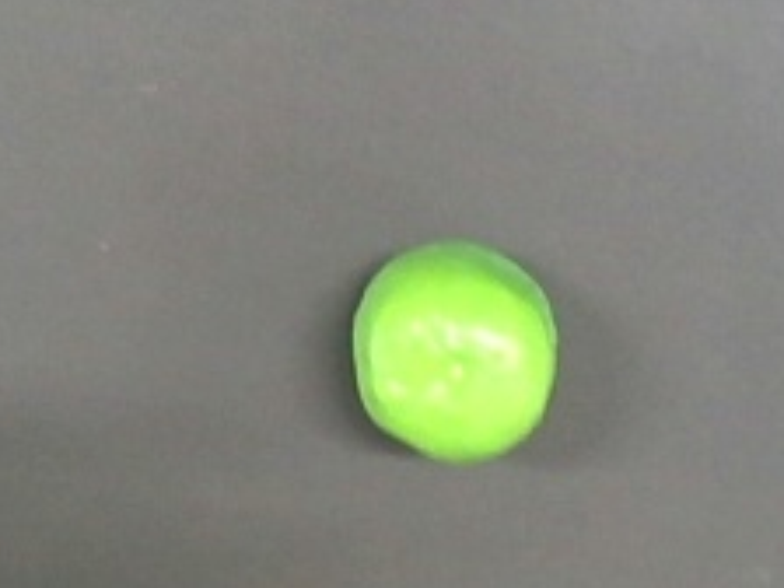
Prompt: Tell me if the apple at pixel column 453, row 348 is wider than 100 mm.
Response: no

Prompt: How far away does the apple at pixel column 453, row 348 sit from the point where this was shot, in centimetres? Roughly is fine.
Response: 46 cm

